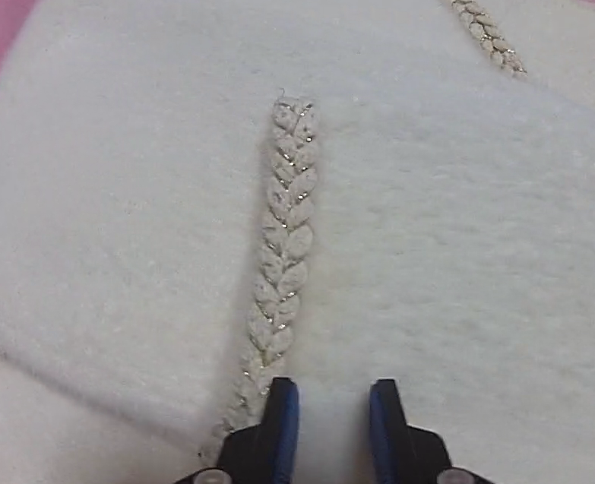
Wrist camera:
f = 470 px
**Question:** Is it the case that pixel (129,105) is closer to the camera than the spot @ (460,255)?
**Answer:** Nope.

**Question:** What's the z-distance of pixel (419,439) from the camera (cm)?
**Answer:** Roughly 10.2 centimeters.

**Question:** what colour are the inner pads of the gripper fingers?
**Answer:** dark blue

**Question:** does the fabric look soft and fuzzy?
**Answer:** yes, it has a soft, fuzzy surface.

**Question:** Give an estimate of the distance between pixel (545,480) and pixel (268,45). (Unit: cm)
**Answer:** Just about 19.8 centimeters.

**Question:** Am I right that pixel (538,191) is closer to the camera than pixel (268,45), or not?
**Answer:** Yep.

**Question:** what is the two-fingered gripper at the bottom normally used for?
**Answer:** it's used for grasping and picking things up.

